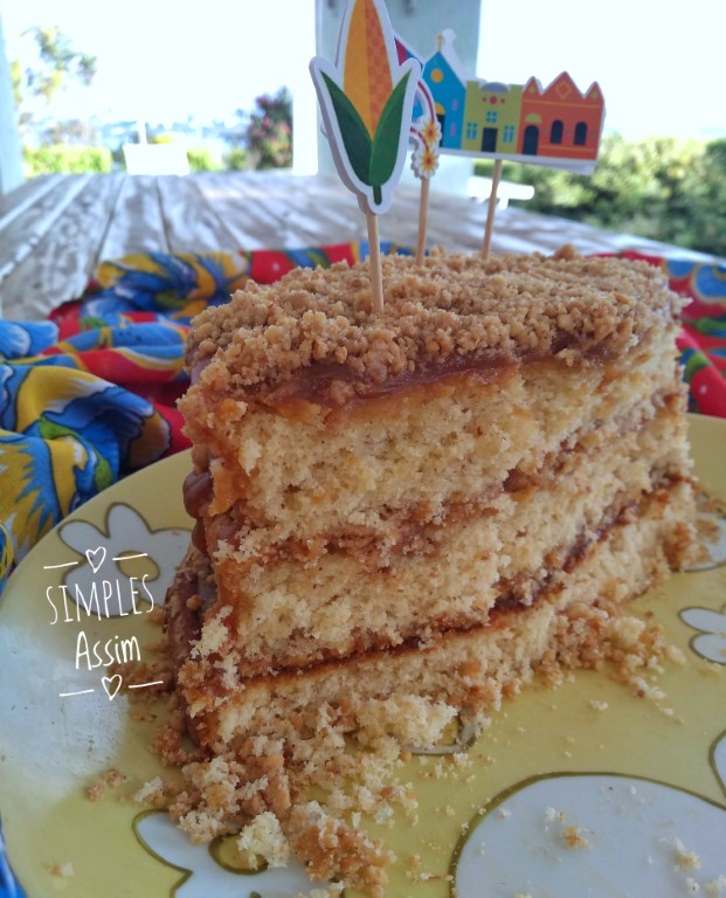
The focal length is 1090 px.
If I'm looking through this camera, how far away is the toothpick seen at (x=375, y=263)?
Options: 6.1 cm | 24.6 cm | 3.0 cm | 12.3 cm
24.6 cm
What is the depth value of pixel (x=600, y=422)?
Options: 51.3 cm | 28.7 cm
28.7 cm
Estimate depth: pixel (x=268, y=761).
Options: 52.1 cm | 24.2 cm
24.2 cm
What's the distance between the toothpick seen at (x=375, y=263) and the cake slice seen at (x=424, y=491)?
Options: 9.1 cm | 5.4 cm
5.4 cm
